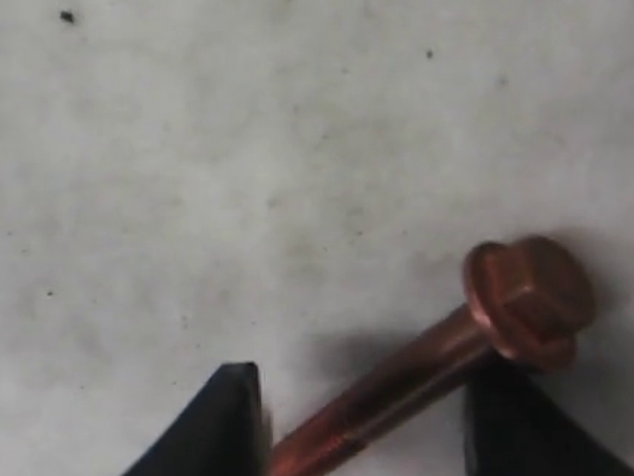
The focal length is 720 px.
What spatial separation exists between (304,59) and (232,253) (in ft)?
0.124

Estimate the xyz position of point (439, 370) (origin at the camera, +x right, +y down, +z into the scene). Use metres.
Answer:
(0.018, 0.020, 0.108)

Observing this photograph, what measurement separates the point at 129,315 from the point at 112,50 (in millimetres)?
51

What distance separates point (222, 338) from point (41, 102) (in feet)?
0.179

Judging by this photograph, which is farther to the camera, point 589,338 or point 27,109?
point 27,109

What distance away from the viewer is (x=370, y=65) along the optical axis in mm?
103

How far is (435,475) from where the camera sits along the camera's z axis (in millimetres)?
125

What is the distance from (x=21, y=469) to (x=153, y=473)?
0.347 feet

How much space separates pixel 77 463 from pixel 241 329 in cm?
6.2

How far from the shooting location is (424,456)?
12.5cm

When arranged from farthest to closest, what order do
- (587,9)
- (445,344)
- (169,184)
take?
(169,184)
(445,344)
(587,9)

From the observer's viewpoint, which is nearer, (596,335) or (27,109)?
(596,335)

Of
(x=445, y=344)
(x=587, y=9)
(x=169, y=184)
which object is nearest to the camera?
(x=587, y=9)

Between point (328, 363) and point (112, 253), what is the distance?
0.047 m

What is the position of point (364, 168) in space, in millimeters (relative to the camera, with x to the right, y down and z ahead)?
(7, -11, 109)

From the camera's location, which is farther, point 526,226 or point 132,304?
point 132,304

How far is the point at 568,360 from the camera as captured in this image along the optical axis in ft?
0.320

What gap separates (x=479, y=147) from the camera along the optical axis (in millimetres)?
100

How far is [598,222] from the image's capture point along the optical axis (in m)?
0.097

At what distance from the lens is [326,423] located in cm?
12.3

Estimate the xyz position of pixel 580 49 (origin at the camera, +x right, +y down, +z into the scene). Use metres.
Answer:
(0.034, -0.024, 0.089)

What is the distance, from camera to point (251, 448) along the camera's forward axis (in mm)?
113

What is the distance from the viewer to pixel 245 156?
0.118 metres
